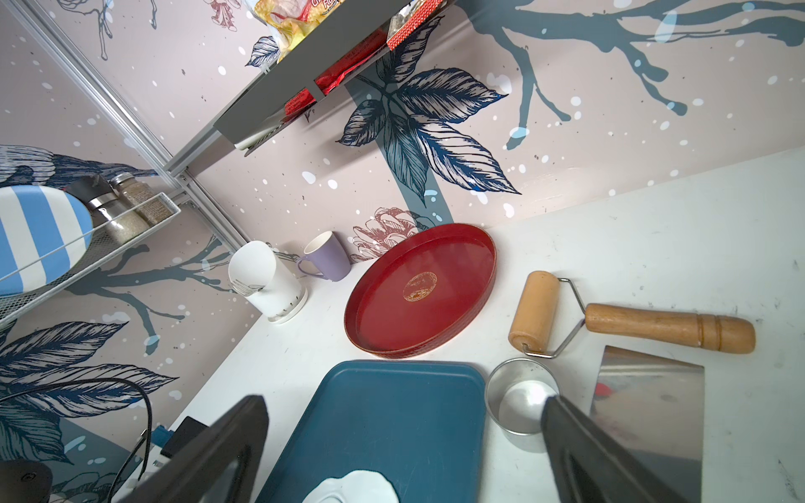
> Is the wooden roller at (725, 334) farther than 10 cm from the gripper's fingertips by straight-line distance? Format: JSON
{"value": true}
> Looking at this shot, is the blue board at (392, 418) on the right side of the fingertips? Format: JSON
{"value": false}
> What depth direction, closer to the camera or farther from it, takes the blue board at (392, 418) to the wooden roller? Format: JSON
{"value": "closer"}
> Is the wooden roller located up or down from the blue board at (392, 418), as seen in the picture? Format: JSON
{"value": "up"}
